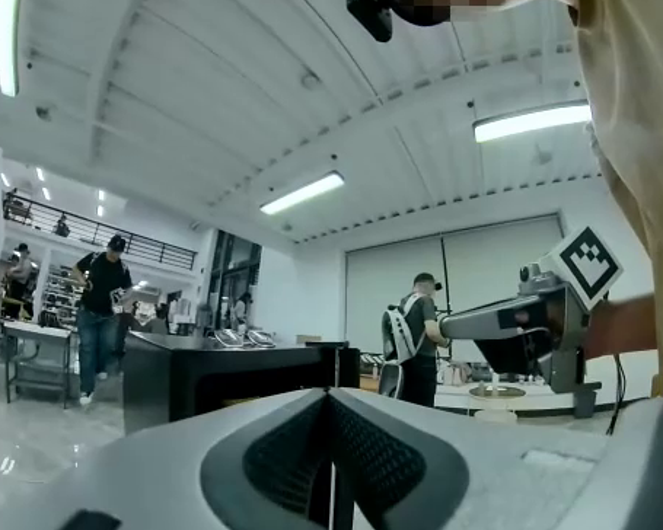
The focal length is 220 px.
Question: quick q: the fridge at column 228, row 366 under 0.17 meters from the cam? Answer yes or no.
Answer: No

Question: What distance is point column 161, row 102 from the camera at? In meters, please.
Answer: 1.469 meters

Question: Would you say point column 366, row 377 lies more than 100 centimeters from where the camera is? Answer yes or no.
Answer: Yes

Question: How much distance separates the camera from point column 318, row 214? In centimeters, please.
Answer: 354.8 centimeters

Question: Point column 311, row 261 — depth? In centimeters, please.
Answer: 437.5 centimeters

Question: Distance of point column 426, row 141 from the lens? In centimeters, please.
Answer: 201.2 centimeters

